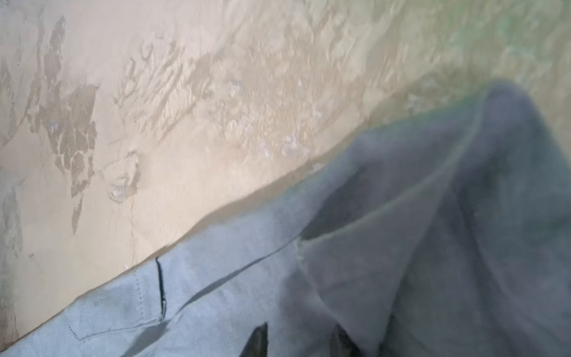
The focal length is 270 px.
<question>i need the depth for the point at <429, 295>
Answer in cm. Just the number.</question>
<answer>8</answer>
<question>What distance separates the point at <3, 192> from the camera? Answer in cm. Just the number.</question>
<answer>37</answer>
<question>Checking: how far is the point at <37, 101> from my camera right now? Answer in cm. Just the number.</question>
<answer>29</answer>
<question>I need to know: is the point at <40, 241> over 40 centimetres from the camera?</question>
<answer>no</answer>
